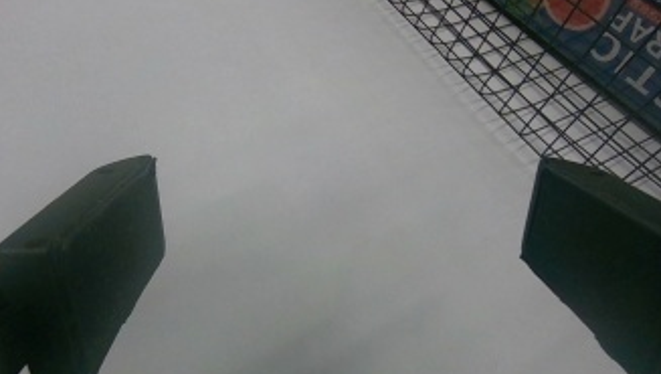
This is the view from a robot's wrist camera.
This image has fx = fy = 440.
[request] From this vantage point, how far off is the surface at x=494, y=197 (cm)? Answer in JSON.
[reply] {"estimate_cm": 17.5}
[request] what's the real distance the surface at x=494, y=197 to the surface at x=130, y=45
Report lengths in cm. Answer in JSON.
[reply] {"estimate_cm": 17.9}
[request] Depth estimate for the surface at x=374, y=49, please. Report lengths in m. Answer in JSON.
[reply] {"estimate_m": 0.223}
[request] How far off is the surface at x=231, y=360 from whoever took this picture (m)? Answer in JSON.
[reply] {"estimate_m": 0.129}
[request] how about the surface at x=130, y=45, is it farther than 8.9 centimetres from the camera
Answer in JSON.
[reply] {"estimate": true}
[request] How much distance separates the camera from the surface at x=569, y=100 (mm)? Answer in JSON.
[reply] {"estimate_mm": 217}
